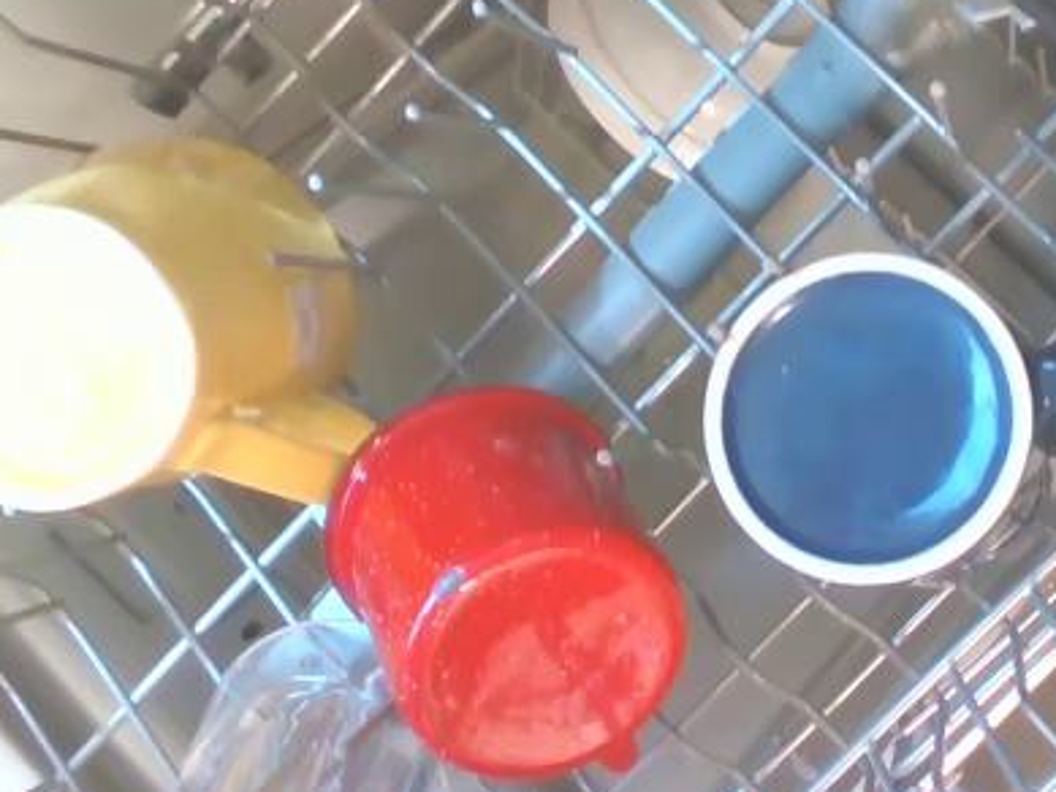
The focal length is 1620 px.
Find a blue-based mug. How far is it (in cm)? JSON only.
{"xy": [872, 419], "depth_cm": 41.7}
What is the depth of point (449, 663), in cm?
41.8
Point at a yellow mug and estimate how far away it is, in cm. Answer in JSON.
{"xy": [104, 329], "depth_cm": 42.4}
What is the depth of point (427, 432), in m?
0.464
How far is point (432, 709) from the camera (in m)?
0.422
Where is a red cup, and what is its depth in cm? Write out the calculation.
Position in the image: (506, 589)
Endpoints: (381, 659), (637, 529)
Span in pixels = sqrt((637 - 381)**2 + (659 - 529)**2) = 287 px
Physical span ~ 7.6 cm
Depth = focal length * physical span / span in pixels = 1620 * 7.6 / 287 = 42.9 cm
